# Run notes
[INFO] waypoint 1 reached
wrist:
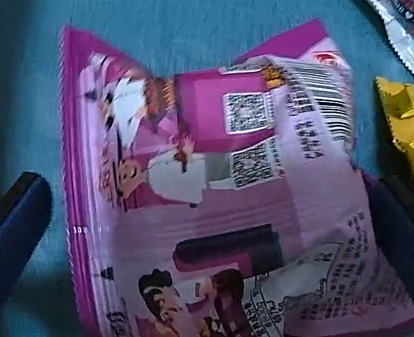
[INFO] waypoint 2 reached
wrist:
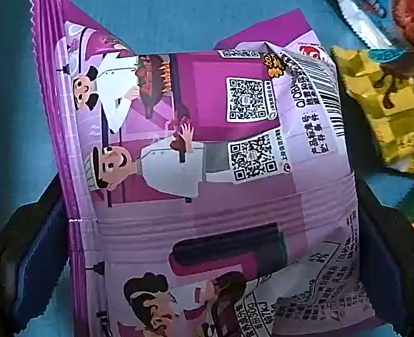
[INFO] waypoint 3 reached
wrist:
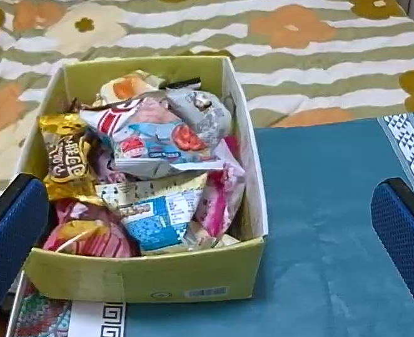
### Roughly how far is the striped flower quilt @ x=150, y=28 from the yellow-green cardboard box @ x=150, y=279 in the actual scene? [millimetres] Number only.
1043

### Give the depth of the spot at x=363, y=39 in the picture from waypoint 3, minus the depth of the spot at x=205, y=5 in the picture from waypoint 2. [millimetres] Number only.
936

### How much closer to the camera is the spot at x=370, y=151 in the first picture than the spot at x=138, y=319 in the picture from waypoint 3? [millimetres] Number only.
259

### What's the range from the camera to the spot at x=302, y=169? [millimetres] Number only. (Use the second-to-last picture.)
90

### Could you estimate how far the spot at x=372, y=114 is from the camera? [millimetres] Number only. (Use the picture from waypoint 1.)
161

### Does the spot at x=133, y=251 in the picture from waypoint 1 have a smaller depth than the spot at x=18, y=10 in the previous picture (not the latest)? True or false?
true

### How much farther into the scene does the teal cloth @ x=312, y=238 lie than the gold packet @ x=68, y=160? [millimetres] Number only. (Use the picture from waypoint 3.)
73

